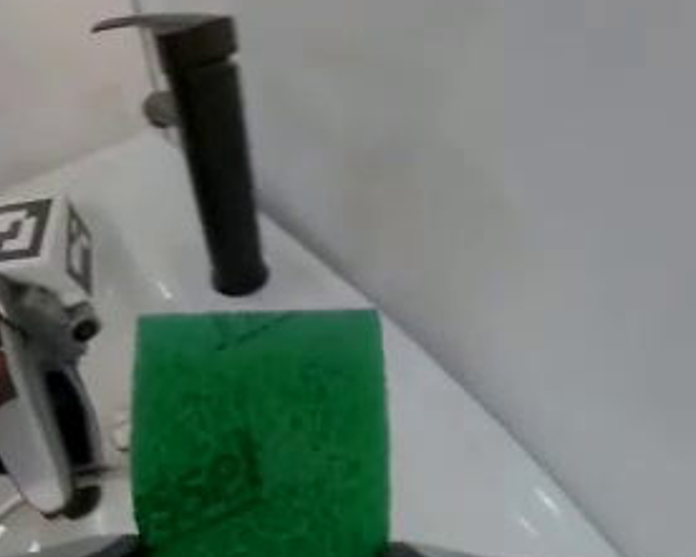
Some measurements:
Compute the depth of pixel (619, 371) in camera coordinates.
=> Approx. 0.144 m
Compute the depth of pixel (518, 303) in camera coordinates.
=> Approx. 0.182 m
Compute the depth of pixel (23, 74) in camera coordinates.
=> Approx. 0.363 m
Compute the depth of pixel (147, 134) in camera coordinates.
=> Approx. 0.461 m
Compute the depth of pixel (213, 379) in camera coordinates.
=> Approx. 0.086 m
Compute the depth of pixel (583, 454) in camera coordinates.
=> Approx. 0.164 m
